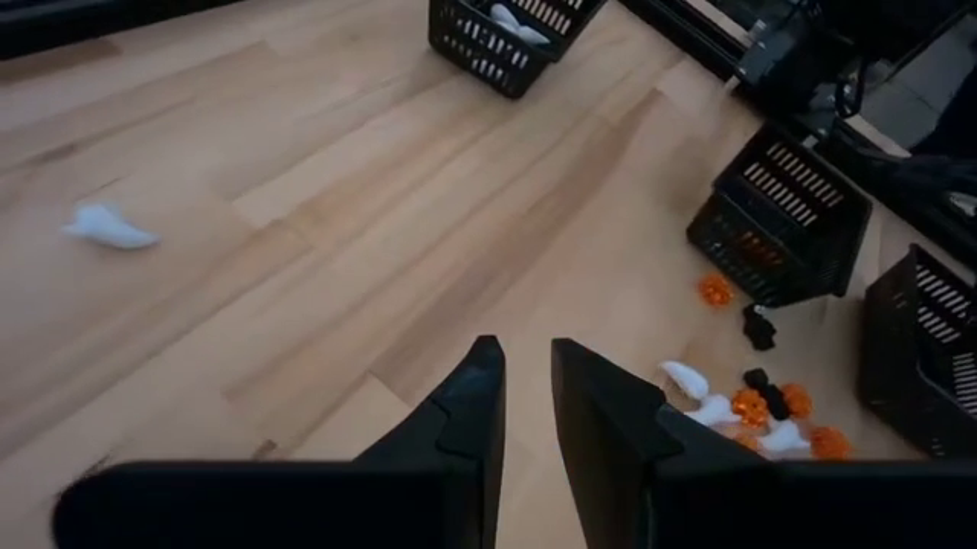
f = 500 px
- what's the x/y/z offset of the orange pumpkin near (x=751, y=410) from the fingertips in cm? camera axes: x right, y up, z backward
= (15.1, -6.3, -19.4)
